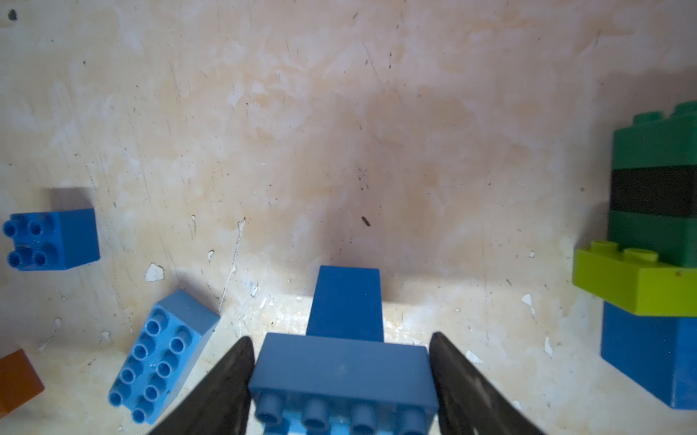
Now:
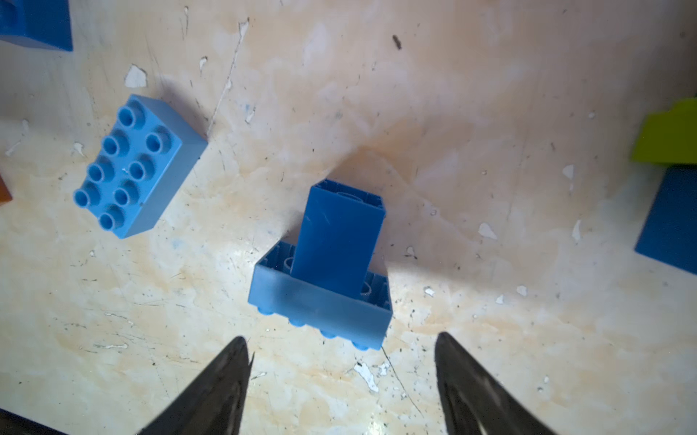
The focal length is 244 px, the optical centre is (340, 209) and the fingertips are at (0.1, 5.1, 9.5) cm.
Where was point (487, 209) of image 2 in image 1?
[468, 339]
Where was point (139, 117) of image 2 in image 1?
[163, 322]
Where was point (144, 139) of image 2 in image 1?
[169, 342]
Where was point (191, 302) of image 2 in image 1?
out of view
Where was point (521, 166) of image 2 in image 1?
[487, 300]
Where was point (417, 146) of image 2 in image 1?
[398, 297]
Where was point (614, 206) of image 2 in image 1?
[572, 322]
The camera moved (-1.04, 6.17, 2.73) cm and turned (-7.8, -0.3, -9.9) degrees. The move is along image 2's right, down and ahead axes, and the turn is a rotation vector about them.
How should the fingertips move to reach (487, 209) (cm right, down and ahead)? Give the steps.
In image 1: (468, 339)
Lens distortion: small, but non-square pixels can throw off triangulation
Estimated depth: about 12.2 cm
Right of the camera = (x - centre x) * depth / focal length = (487 - 340) * 12.2 / 244 = 7.3 cm
Down from the camera = (y - centre y) * depth / focal length = (209 - 209) * 12.2 / 244 = 0.0 cm
Offset = (right, down, depth) - fingertips = (7.3, 0.0, 12.2) - (0.1, 5.1, 9.5) = (7.2, -5.1, 2.7) cm
Is that point where the fingertips would close? no
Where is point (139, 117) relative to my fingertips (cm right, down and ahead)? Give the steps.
In image 1: (163, 322)
Lens distortion: small, but non-square pixels can throw off triangulation
Estimated depth: about 11.2 cm
Right of the camera: about -9.2 cm
Down from the camera: about -3.9 cm
Offset = (right, down, depth) - fingertips = (-9.2, -3.9, 11.2) - (0.1, 5.1, 9.5) = (-9.3, -9.0, 1.7) cm
Is that point where the fingertips would close? no
